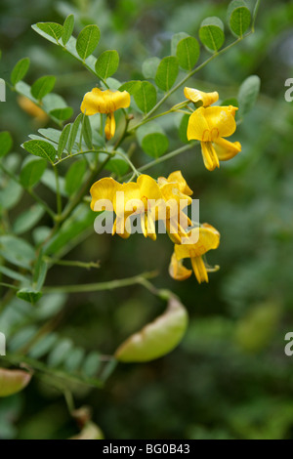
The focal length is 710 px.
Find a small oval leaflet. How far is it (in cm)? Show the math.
Position in the image: (87, 41)
Opposite edges: (81, 58), (94, 24)
Apparent span = sqrt((94 - 81)^2 + (58 - 24)^2) = 36 px
True span ≈ 1.6 cm
Depth = focal length * true span / apparent span = 710 * 1.6 / 36 = 31.6 cm
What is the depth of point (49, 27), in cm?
32.1
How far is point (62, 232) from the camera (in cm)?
38.7
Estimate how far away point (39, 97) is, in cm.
37.0
